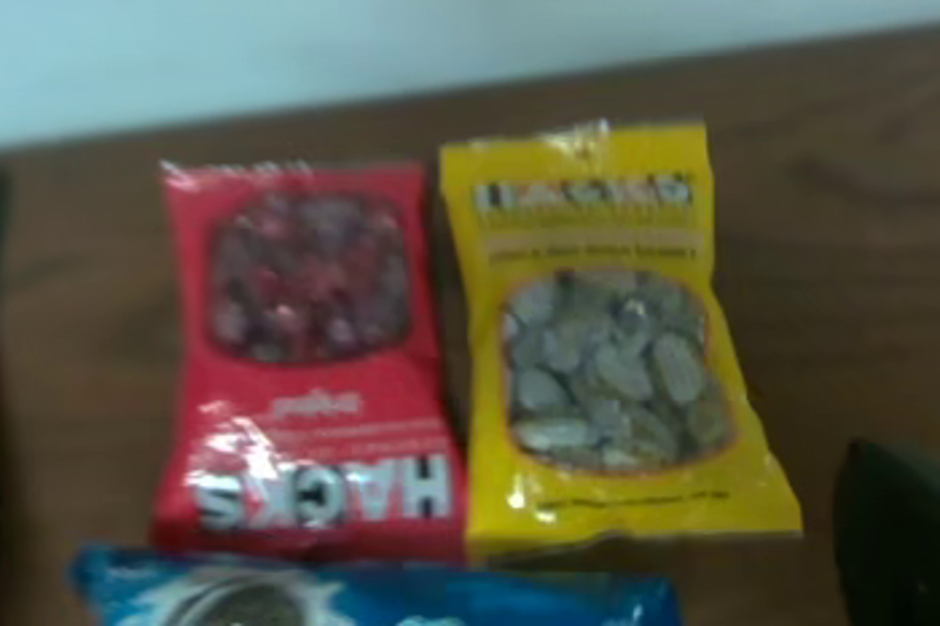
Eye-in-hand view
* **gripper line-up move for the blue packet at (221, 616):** 52mm left, 148mm down
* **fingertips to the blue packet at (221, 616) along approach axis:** 108mm
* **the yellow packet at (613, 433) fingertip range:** 223mm
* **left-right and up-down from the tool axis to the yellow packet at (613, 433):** 74mm right, 128mm down
